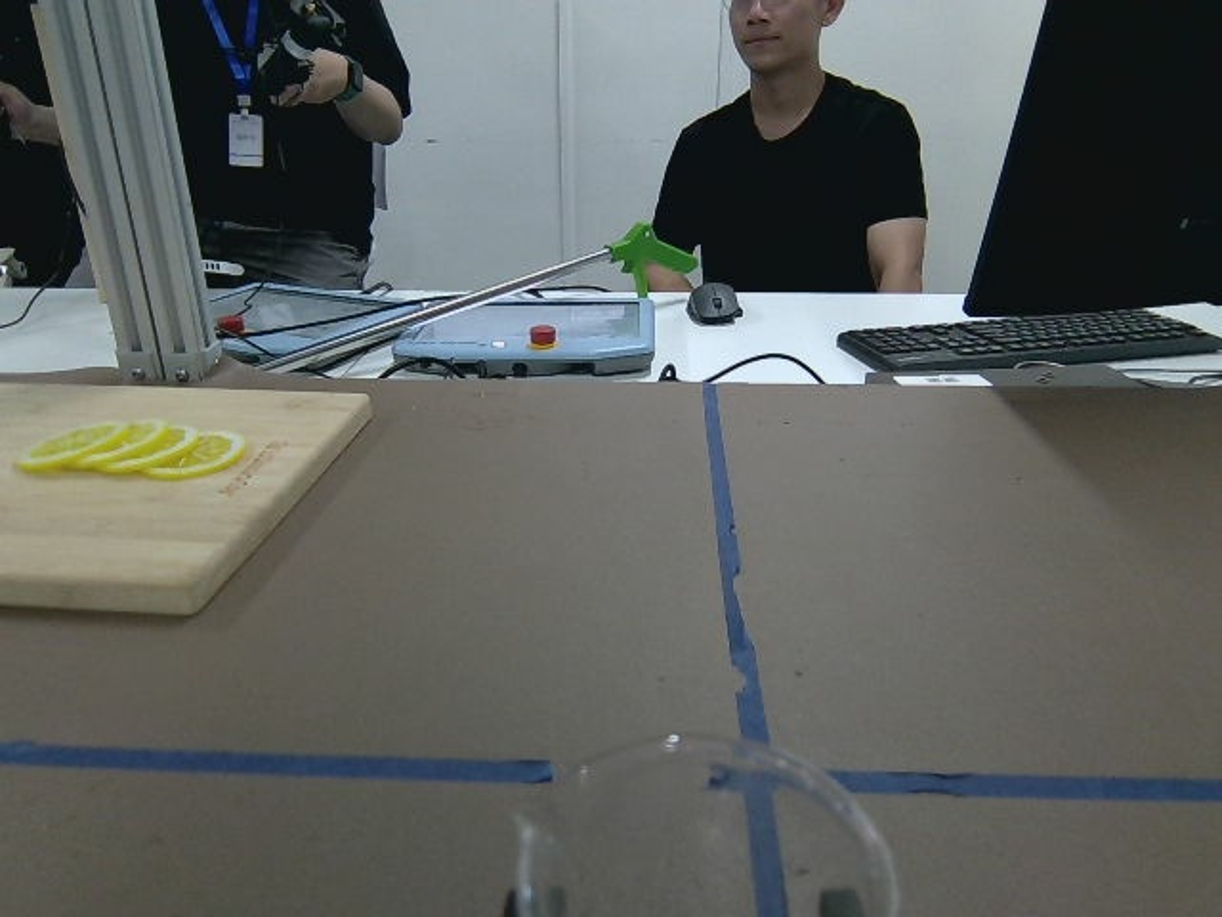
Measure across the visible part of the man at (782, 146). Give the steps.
Real size ≈ 44.5 cm
Opposite edges: (674, 146), (919, 146)
Apparent size = 919 − 674 = 245 px
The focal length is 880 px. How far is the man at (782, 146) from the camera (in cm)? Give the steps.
Distance = focal length × real size / apparent size = 880 × 44.5 / 245 = 159.8 cm
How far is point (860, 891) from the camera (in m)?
0.256
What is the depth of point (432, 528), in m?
0.463
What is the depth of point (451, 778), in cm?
30.4
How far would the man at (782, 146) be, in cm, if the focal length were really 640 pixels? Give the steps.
Distance = focal length × real size / apparent size = 640 × 44.5 / 245 = 116.2 cm
